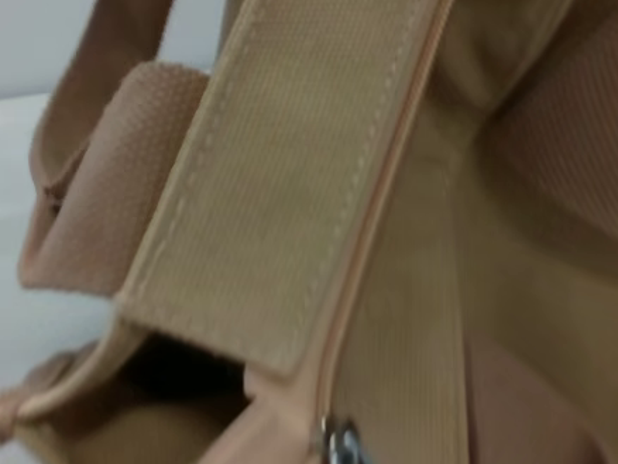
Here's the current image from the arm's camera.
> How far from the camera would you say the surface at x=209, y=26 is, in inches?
roughly 37.7 in
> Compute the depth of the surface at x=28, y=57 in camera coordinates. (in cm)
roughly 88.2 cm
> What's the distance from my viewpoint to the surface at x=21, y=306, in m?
roughly 0.523 m
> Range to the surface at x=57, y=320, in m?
roughly 0.508 m
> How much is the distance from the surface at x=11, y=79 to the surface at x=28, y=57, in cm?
roughly 2.9 cm
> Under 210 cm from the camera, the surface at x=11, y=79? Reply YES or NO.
YES
